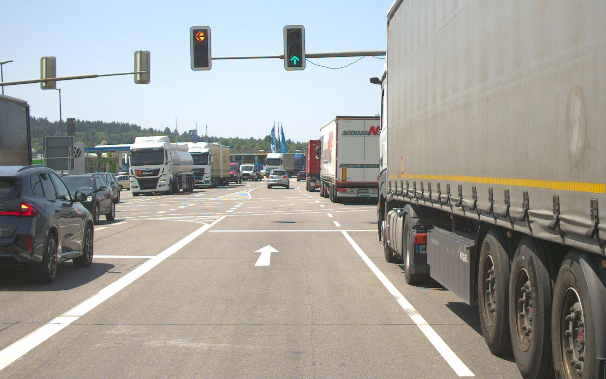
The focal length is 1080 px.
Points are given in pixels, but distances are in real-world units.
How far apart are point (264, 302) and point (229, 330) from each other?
2475 mm

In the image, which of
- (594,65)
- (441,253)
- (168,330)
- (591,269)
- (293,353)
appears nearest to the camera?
(594,65)

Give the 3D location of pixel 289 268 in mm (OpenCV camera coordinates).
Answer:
(-180, 1324, 17392)

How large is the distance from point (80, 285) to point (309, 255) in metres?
6.19

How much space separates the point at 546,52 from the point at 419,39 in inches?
276

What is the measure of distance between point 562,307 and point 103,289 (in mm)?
8683

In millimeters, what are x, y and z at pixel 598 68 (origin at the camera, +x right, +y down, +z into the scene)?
(1575, -617, 5723)

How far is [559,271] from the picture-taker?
6.92 m

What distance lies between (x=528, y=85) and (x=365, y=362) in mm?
2771

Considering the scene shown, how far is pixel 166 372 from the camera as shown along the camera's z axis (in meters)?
8.24

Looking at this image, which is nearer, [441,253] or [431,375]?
[431,375]

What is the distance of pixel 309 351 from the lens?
933 centimetres

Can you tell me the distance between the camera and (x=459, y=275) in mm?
10790

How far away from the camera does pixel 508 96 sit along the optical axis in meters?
8.13

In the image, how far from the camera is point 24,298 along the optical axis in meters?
13.1

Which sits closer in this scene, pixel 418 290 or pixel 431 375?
pixel 431 375

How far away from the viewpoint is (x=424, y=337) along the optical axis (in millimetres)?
10172

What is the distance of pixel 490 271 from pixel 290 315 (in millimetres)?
3180

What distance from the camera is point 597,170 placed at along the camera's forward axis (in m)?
5.65

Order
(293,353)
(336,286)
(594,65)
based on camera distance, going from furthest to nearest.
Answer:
1. (336,286)
2. (293,353)
3. (594,65)

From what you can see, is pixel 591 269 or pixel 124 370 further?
pixel 124 370

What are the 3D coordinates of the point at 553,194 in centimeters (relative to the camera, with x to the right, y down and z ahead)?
(155, 6, 665)

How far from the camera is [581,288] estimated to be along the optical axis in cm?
646
